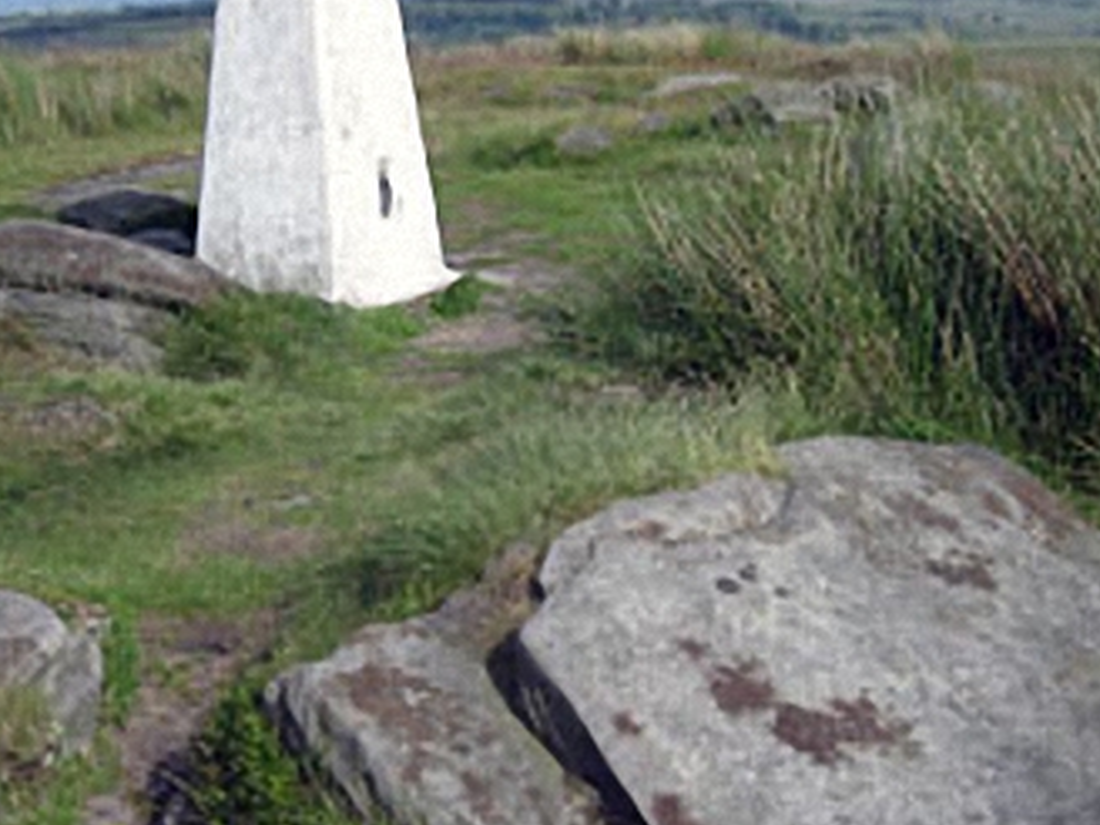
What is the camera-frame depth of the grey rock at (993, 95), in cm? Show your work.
Edges: (971, 84), (1023, 100)
True size across the line of sight ≈ 26.0 cm
Apparent size = √((1023 - 971)² + (100 - 84)²) = 54 px
Focal length ≈ 1770 px
Distance = focal length × true size / apparent size = 1770 × 26.0 / 54 = 852.2 cm
